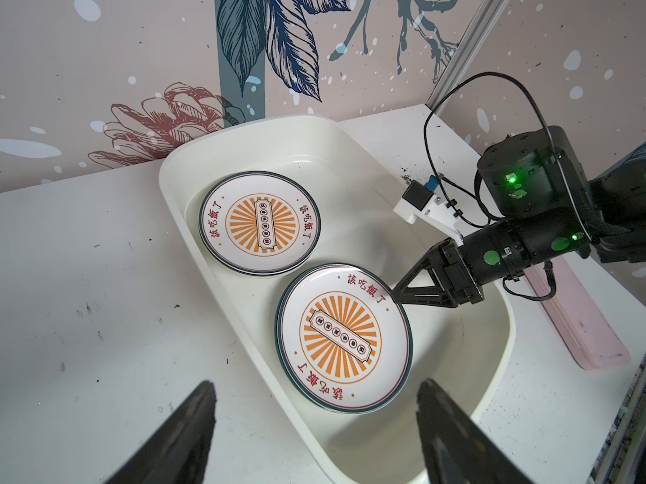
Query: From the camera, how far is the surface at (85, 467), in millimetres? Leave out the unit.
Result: 256
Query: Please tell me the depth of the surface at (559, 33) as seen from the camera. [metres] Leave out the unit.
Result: 0.579
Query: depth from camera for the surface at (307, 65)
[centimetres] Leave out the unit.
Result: 52.5
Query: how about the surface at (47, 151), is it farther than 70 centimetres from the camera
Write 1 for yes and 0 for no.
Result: 0
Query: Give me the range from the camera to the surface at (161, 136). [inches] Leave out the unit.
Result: 18.1
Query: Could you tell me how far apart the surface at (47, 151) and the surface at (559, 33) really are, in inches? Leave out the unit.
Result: 37.9
